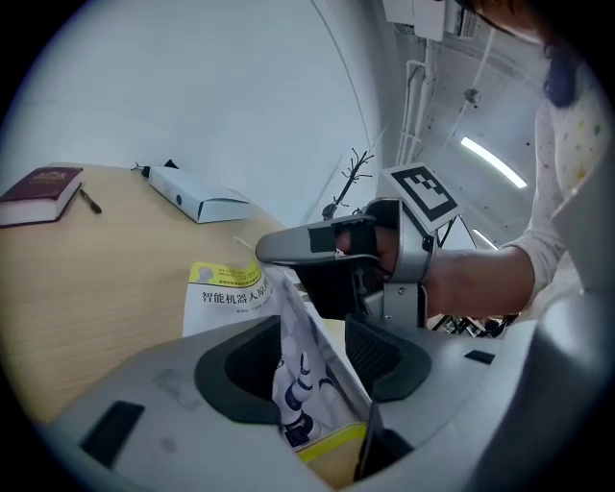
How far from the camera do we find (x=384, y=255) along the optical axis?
0.373ft

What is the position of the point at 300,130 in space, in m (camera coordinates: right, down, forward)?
(-0.065, -0.844, 0.904)

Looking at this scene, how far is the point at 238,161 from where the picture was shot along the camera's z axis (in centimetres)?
73.4

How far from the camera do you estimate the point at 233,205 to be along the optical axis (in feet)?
1.292

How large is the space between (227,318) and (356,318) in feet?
0.494

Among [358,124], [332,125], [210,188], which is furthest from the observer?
[358,124]

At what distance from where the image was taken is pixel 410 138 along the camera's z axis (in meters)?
1.836

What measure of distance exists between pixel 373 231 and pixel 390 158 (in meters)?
4.471

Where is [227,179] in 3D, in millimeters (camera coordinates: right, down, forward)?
(-481, -387, 746)

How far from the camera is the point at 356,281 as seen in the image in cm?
14.5

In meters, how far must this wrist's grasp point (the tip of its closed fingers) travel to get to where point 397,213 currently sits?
0.104

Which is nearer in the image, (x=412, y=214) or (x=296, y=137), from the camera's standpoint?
(x=412, y=214)

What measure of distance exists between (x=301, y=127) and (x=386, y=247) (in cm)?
116.8

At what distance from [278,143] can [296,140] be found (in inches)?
6.87

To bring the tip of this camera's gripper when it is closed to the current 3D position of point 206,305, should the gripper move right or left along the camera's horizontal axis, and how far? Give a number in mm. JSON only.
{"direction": "left", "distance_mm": 130}

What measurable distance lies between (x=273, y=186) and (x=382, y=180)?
1.081 meters

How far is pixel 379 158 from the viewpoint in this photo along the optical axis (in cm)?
254.7

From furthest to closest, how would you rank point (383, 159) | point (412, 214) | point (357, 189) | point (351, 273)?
point (383, 159)
point (357, 189)
point (351, 273)
point (412, 214)

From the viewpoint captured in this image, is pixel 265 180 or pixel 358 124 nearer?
pixel 265 180

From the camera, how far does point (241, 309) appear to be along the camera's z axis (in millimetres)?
168

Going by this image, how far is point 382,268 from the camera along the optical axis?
0.385 feet

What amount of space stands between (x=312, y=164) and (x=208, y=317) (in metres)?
1.408

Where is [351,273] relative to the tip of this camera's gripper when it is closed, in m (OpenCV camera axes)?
(0.035, -0.025, 0.033)

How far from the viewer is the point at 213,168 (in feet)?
2.119

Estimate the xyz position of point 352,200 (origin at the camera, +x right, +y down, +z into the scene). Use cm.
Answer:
(84.1, -87.4, 271.3)

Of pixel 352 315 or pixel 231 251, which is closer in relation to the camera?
pixel 352 315

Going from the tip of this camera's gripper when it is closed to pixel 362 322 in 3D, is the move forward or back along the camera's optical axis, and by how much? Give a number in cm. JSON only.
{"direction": "back", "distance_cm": 4.7}
